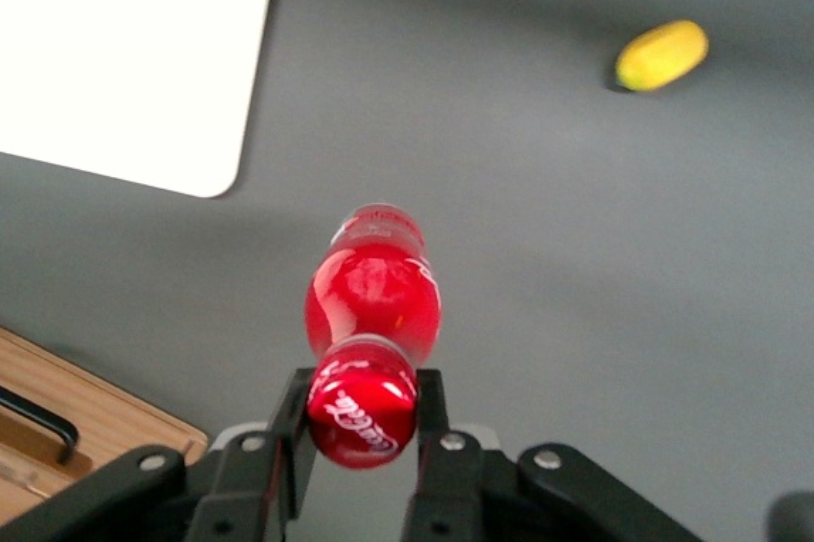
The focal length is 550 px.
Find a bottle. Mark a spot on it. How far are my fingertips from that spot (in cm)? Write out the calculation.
Where the fingertips would meet: pixel (359, 399), depth ~ 15.5 cm
Bottle: pixel (373, 300), depth ~ 17.2 cm
Ahead = object depth - fingertip depth = 17.2 - 15.5 = 1.7 cm
Right of the fingertips ~ 0.3 cm
Down from the fingertips ~ -2.6 cm
Straight-line distance = sqrt(ahead**2 + right**2 + down**2) = sqrt(1.7**2 + 0.3**2 + (-2.6)**2) = 3.1 cm
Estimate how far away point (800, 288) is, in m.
0.596
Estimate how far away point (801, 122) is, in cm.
56.4
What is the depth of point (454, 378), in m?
0.609
